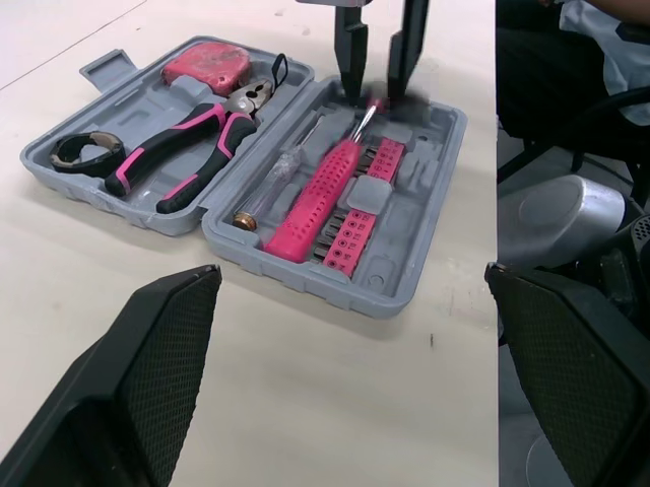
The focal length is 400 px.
Operator: Which is closest to the camera between the surface at (565,365) and the open tool case at (401,284)?
[A] the open tool case at (401,284)
[B] the surface at (565,365)
Robot: [B]
Operator: Give the depth of the surface at (560,353) relative to the camera.
[A] 72 mm
[B] 106 mm
Robot: [A]
Operator: the camera and the surface at (274,327) less than 100 mm apart?
[A] Yes
[B] No
Robot: [B]
Operator: is the surface at (337,138) behind the surface at (239,225) depth-wise
[A] No
[B] Yes
Robot: [B]
Operator: Which of the surface at (568,289) and the surface at (262,449) is at the greater distance from the camera?
[A] the surface at (262,449)
[B] the surface at (568,289)
Robot: [A]
Operator: Using depth, how far is the surface at (560,353) from the open tool case at (401,284)?
[A] 57 mm
[B] 84 mm
[C] 181 mm
[D] 123 mm
Robot: [D]
